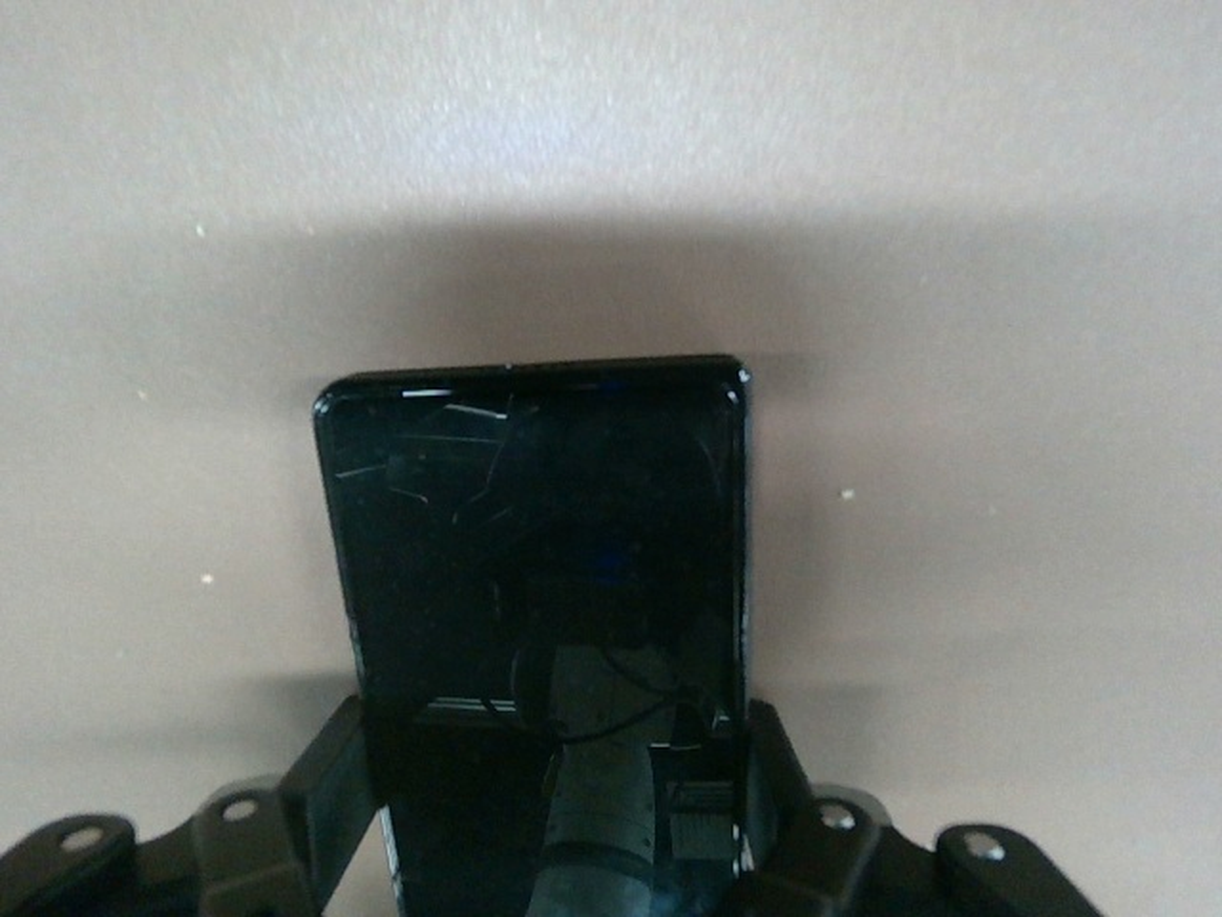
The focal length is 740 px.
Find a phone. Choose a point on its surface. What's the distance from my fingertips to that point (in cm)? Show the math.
Where the fingertips would meet: at (567, 730), depth ~ 16.4 cm
Phone: at (541, 520), depth ~ 12.3 cm
Ahead = object depth - fingertip depth = 12.3 - 16.4 = -4.1 cm
Right of the fingertips ~ -0.2 cm
Down from the fingertips ~ -5.0 cm
Straight-line distance = sqrt(ahead**2 + right**2 + down**2) = sqrt((-4.1)**2 + (-0.2)**2 + (-5.0)**2) = 6.5 cm
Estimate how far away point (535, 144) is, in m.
0.12
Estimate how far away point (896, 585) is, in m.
0.14
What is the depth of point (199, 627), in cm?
14.3
